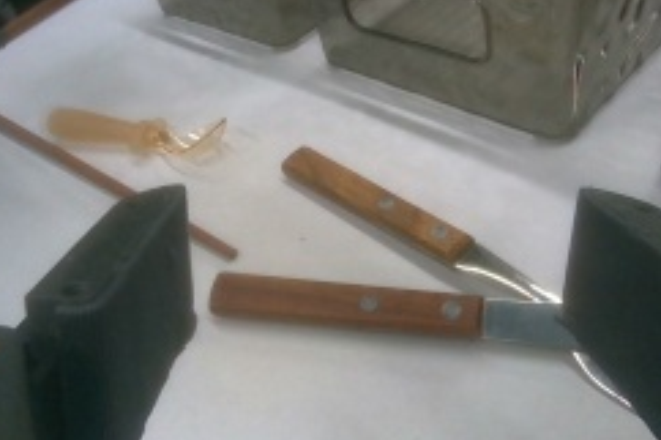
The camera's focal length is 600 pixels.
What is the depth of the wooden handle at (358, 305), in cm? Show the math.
Actual size ≈ 9.5 cm
Opposite edges: (211, 292), (478, 317)
Size in pixels = √((478 - 211)² + (317 - 292)²) = 268 px
Depth = focal length · actual size / size in pixels = 600 · 9.5 / 268 = 21.3 cm
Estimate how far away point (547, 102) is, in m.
0.237
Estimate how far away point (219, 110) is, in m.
0.332
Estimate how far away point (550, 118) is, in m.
0.243
